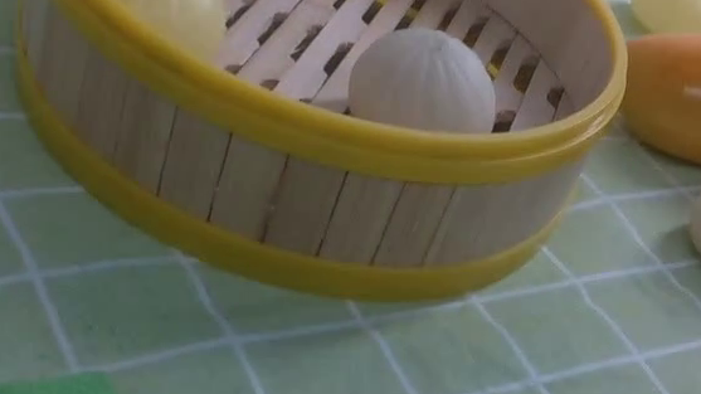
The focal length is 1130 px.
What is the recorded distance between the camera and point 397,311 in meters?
0.377

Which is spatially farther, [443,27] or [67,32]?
[443,27]

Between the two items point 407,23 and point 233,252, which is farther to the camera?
point 407,23

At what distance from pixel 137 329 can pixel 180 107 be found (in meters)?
0.067

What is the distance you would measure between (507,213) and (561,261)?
0.059 metres

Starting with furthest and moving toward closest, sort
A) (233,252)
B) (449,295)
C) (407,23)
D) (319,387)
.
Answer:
(407,23)
(449,295)
(233,252)
(319,387)

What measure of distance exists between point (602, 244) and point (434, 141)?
0.130 meters

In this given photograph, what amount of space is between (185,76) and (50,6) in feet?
0.200

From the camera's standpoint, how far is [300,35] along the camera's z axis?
1.489 feet

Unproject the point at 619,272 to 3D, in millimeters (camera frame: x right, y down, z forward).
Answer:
(104, 29, 435)

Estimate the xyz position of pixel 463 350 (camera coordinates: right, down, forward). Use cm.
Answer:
(3.7, 5.1, 37.1)

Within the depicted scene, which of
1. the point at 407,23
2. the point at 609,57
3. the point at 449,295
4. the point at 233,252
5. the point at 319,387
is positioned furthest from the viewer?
the point at 407,23

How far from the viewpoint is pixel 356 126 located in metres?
0.338

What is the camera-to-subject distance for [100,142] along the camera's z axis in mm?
368

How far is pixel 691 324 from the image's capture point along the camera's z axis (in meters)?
0.422

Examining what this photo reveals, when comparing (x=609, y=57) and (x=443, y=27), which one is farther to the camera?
(x=443, y=27)

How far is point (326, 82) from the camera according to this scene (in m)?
0.430

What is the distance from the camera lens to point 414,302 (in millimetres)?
383

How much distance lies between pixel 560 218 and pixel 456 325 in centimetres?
7.7

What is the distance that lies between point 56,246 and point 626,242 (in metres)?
0.225

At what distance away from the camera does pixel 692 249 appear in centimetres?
46.5

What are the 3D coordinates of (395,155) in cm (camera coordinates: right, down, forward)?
(1.4, -1.2, 34.3)

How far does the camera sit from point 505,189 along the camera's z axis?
36.9cm
